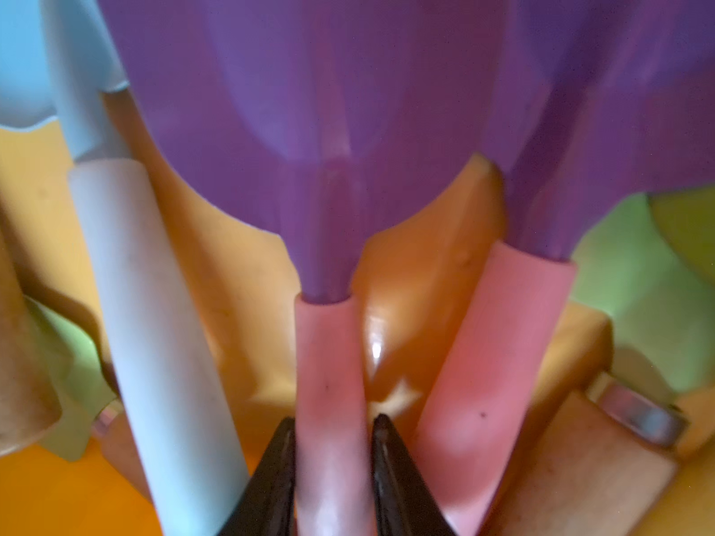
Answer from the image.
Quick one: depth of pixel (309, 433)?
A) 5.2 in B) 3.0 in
B)

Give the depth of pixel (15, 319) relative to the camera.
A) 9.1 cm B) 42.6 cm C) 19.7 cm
A)

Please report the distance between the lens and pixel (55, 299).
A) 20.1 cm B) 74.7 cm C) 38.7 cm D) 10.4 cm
D)

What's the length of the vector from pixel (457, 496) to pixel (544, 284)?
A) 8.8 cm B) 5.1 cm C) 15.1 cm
B)

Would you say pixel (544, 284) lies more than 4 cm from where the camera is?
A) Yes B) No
A)

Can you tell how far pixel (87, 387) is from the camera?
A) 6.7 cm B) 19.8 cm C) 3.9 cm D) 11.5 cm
D)

